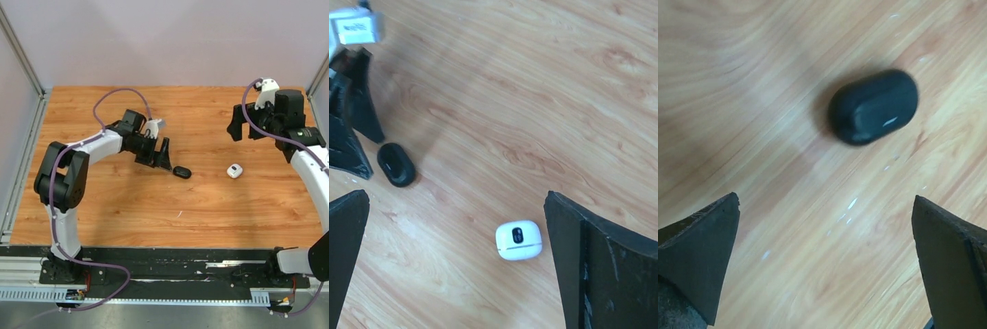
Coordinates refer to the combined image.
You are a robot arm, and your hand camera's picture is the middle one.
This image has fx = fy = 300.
How much length does the black case located at (397, 165) have, in mm?
Answer: Around 67 millimetres long.
Before I pick it up, is the black case located at (397, 165) wider than 70 millimetres?
Answer: No.
Can you estimate how far the white case located at (519, 240) is from the black case located at (397, 165), in mm?
Answer: My estimate is 183 millimetres.
i need the depth for the black case located at (397, 165)
I need it in mm.
Answer: The depth is 392 millimetres.
